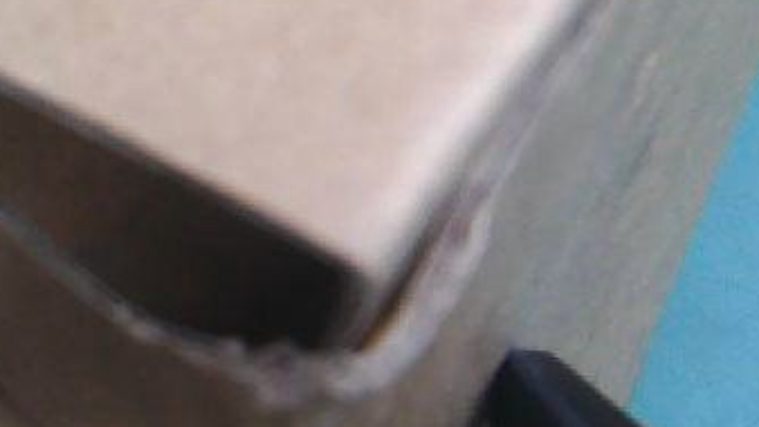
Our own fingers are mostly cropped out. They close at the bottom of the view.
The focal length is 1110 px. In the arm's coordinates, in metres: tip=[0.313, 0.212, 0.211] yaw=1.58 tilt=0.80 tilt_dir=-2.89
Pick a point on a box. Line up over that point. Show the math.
Box: at (241, 39)
Spot straight below the gripper: (227, 423)
Error right in the picture ≈ 0.013 m
Error up in the picture ≈ 0.018 m
Picture right, in the arm's axes = (cos(yaw), sin(yaw)) = (cos(1.58), sin(1.58)) = (-0.009, 1.000)
Picture up, in the arm's axes = (-sin(yaw), cos(yaw)) = (-1.000, -0.009)
Move = error right × picture right + error up × picture up = 0.013 × (-0.009, 1.000) + 0.018 × (-1.000, -0.009) = (-0.018, 0.013) m
Target = tip + move = (0.313, 0.212) + (-0.018, 0.013) = (0.295, 0.225) m
Distance to move = √((-0.018)² + 0.013²) = 0.022 m
Lined up already (within 0.02 m)? 0.022 ≥ 0.02, so no
